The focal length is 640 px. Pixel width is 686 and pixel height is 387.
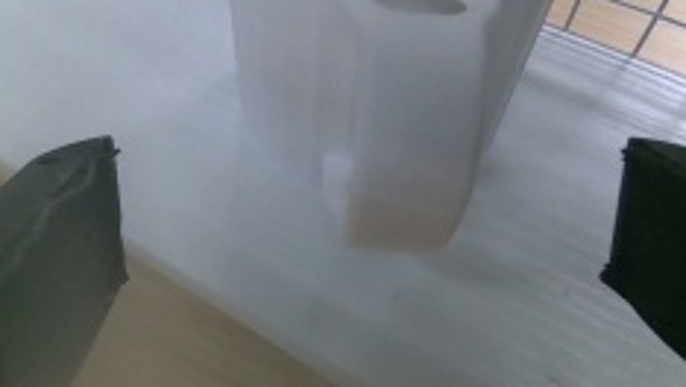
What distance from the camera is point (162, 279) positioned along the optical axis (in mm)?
188

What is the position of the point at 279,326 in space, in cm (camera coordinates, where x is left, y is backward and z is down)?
(1.6, -16.6, 3.4)

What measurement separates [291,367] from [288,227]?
0.124 ft

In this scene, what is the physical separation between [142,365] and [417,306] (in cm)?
7.5

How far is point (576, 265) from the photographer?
0.18 m

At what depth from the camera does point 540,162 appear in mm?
202

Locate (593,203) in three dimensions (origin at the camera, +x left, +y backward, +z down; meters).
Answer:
(-0.074, -0.195, 0.003)

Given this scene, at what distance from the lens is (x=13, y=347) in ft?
0.23

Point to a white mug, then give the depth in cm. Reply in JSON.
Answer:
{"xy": [394, 1], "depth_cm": 11.7}

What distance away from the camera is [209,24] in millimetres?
228

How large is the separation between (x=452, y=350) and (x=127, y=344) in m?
0.09

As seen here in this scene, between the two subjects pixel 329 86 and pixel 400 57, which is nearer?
pixel 400 57

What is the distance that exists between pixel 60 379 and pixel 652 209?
84 mm

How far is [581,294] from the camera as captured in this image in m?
0.18

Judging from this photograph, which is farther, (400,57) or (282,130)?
(282,130)

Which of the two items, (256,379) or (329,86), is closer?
(329,86)

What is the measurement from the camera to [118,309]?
18.2cm

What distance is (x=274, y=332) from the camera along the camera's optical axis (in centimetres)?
16.8
